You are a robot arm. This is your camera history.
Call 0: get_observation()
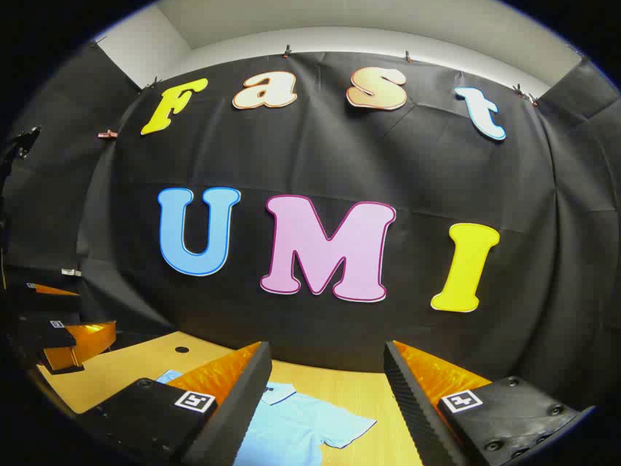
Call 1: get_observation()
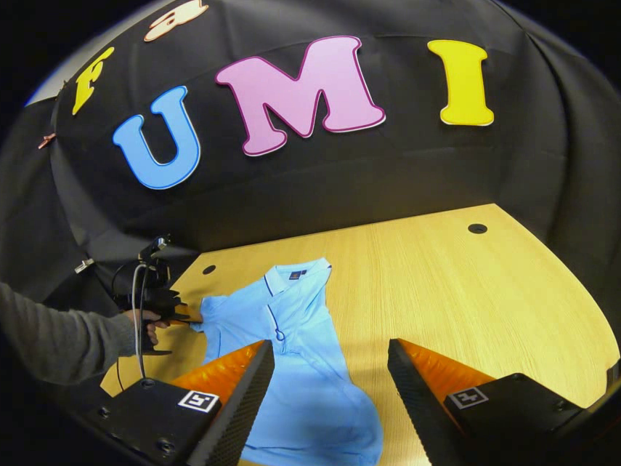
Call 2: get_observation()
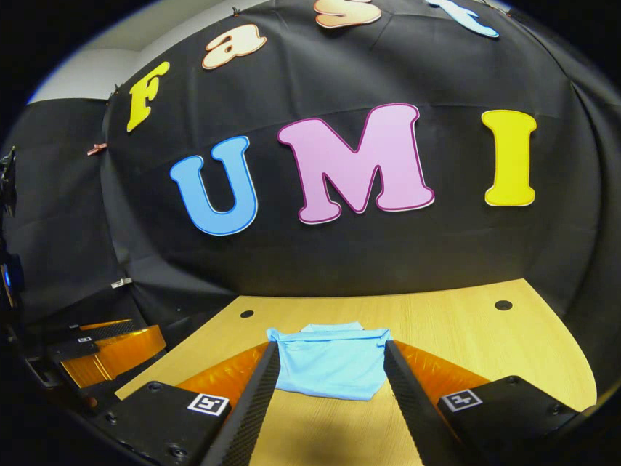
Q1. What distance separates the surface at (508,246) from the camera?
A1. Estimated at 49.6cm.

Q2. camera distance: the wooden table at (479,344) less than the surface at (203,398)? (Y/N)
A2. N.

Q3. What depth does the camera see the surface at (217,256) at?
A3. It's 77.4cm away.

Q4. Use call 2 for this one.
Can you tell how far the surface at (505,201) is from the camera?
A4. 45.2cm or so.

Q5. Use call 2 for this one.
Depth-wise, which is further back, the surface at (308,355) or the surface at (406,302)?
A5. The surface at (406,302) is the farther one.

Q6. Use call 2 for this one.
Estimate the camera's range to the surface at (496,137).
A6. Its depth is about 39.7cm.

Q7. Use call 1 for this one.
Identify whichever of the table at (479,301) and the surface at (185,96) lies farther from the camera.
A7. That's the surface at (185,96).

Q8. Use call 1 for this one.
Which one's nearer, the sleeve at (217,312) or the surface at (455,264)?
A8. The surface at (455,264) is closer to the camera.

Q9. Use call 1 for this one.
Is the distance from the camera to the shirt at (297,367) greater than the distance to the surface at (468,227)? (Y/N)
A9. N.

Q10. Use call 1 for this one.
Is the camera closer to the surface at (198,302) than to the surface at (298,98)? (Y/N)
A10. N.

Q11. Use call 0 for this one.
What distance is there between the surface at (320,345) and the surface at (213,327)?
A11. Approximately 37.2cm.

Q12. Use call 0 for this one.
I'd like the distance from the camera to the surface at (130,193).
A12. 69.5cm.

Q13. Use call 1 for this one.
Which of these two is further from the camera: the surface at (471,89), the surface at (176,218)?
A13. My answer is the surface at (176,218).

